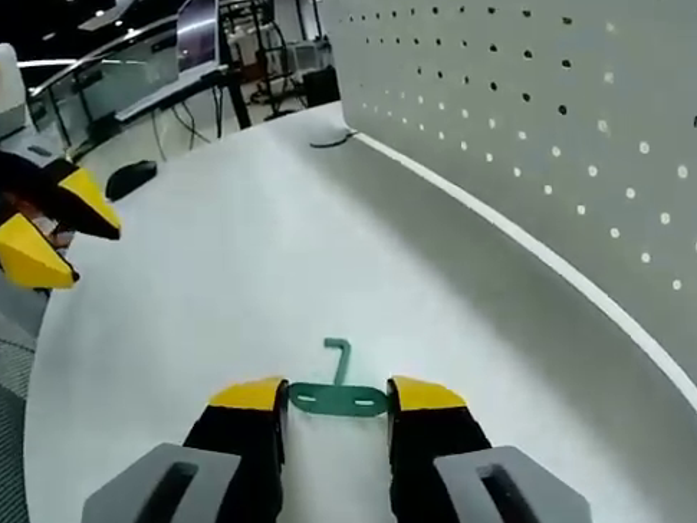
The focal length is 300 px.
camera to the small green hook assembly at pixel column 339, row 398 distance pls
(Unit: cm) 12.4 centimetres
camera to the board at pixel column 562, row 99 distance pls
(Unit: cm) 11.6 centimetres
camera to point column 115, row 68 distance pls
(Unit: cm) 348.3 centimetres
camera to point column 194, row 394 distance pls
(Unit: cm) 14.3 centimetres
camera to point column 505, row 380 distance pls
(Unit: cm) 13.0 centimetres
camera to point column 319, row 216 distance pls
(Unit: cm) 25.1 centimetres
